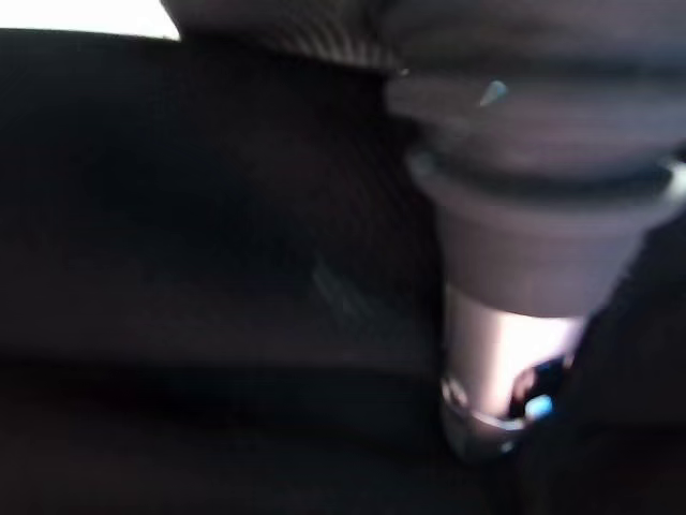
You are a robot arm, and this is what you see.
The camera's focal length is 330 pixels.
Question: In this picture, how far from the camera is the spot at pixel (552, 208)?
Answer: 0.067 m

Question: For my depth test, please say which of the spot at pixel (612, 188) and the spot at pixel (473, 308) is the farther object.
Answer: The spot at pixel (473, 308)

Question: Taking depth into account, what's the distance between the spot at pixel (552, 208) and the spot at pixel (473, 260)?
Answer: 0.022 m

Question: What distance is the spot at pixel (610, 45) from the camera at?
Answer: 0.071 m

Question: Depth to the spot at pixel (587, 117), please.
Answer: 0.071 m

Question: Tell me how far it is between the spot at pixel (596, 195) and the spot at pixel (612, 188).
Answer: 0.003 m

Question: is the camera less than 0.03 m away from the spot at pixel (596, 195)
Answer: No

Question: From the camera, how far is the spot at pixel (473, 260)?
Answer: 0.085 m

